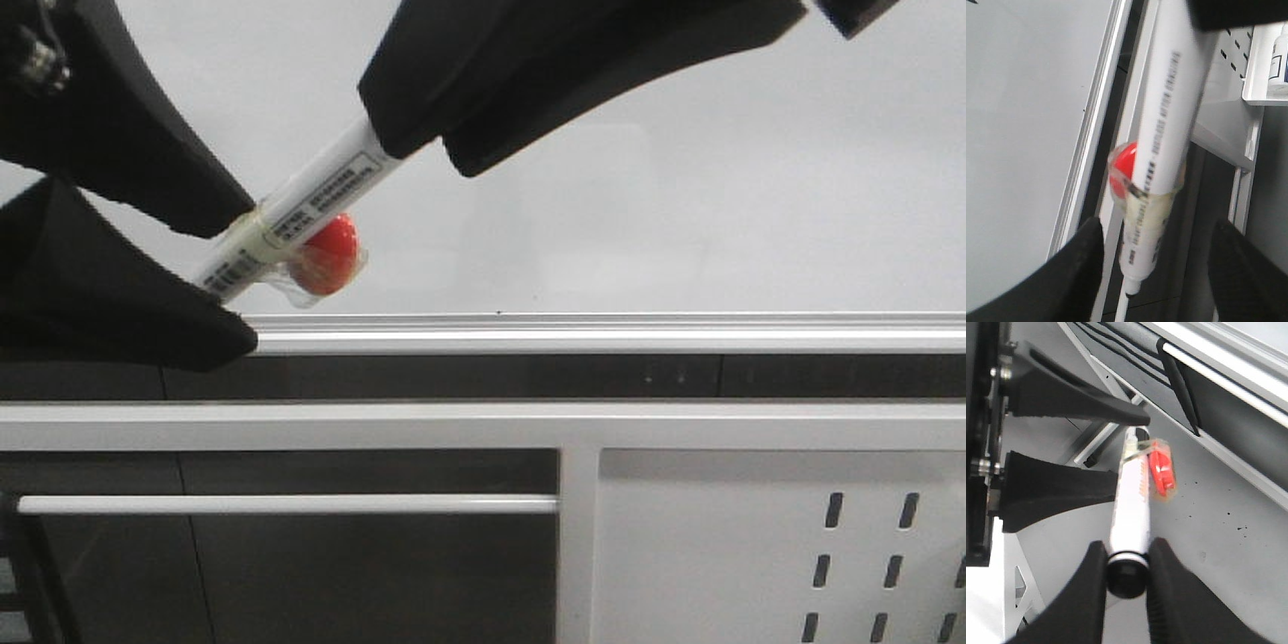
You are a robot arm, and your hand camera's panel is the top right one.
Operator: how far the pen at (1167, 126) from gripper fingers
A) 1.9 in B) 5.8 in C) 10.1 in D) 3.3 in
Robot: A) 1.9 in
